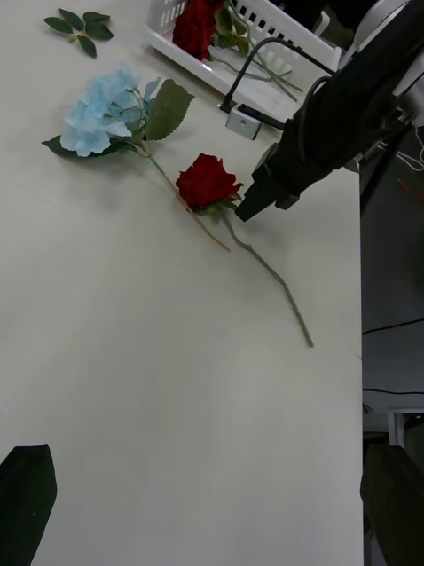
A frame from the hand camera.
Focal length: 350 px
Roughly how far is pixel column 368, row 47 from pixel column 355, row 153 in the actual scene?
The actual distance between pixel column 368, row 47 and pixel column 355, row 153 is close to 100 millimetres.
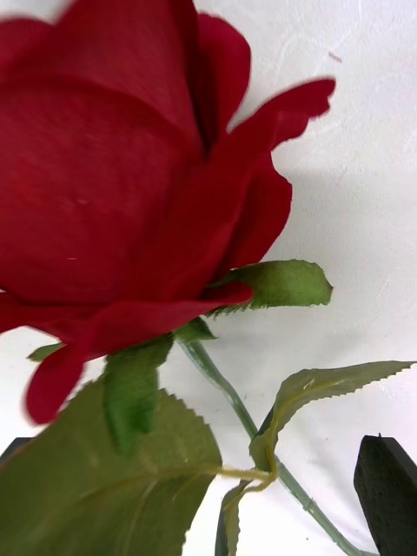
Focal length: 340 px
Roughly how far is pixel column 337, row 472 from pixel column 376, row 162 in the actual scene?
The actual distance between pixel column 337, row 472 and pixel column 376, row 162 is close to 151 millimetres.
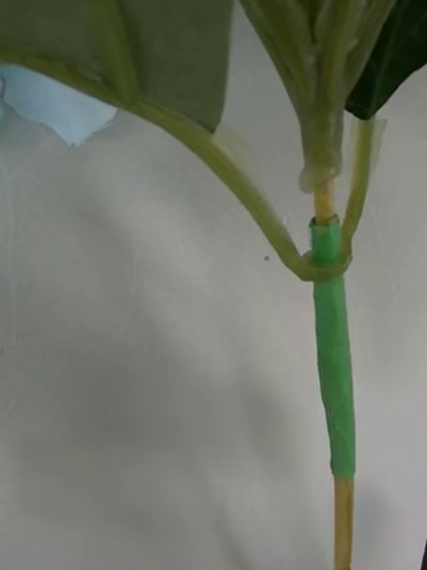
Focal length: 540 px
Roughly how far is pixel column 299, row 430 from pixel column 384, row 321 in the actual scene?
The actual distance between pixel column 299, row 430 and pixel column 384, row 321 is close to 32 millimetres.
